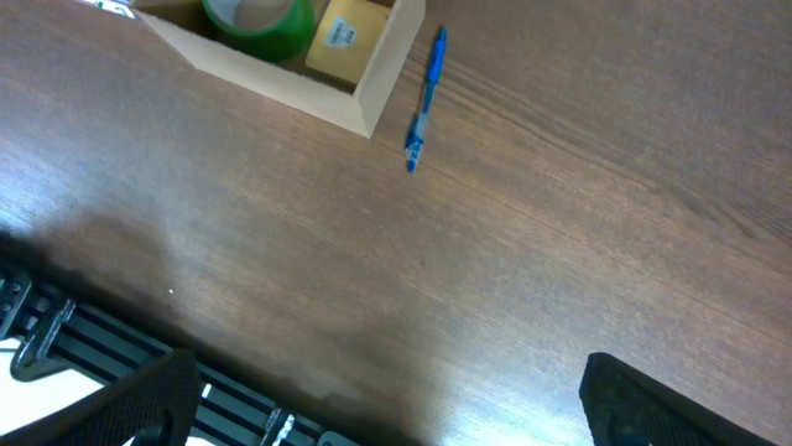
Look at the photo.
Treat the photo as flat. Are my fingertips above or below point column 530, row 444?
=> The fingertips appear above point column 530, row 444 in the photo.
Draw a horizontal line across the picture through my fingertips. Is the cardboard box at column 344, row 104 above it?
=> Yes.
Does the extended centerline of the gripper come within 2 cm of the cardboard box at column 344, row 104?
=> No
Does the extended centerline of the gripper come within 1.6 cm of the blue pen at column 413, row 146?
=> No
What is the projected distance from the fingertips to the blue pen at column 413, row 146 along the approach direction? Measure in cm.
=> Approx. 30.3 cm.
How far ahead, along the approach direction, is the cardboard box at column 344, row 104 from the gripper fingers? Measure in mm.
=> 250 mm in the pointing direction.
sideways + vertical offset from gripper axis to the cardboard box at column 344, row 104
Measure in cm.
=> Move the gripper 3.9 cm to the left and 2.4 cm up.
